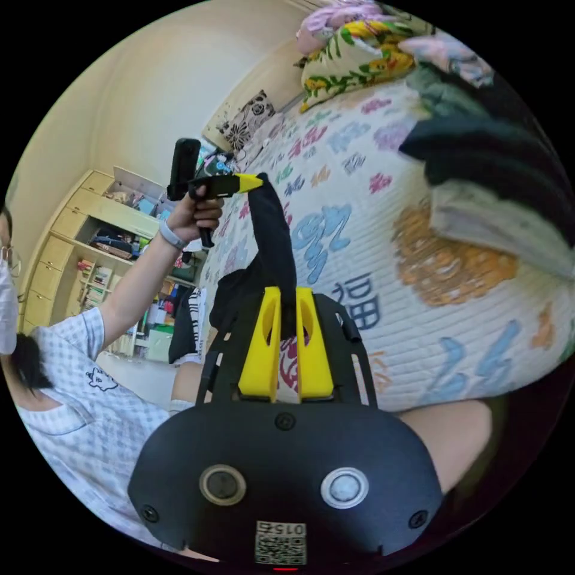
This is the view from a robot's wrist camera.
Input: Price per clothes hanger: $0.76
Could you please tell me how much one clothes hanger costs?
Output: One clothes hanger costs $0.76.
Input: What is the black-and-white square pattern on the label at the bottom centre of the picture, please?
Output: A QR code
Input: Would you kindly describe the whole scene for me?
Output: This is a fisheye view of a bedroom, with a bed covered in a white quilt with colourful patterns and some clothes and pillows on top. A person on the left holds a gripper that is pulling at dark fabric, while another gripper is in the foreground. Behind them are pale walls and wooden shelves filled with various items.
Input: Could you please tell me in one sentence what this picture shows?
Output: A person in a light blue checked shirt uses hand-held grippers with yellow jaws to hold a piece of black cloth beside a bed.
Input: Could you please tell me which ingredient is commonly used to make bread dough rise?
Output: Yeast
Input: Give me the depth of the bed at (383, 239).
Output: In camera coordinates, the bed at (383, 239) has a depth of 8.4 in.
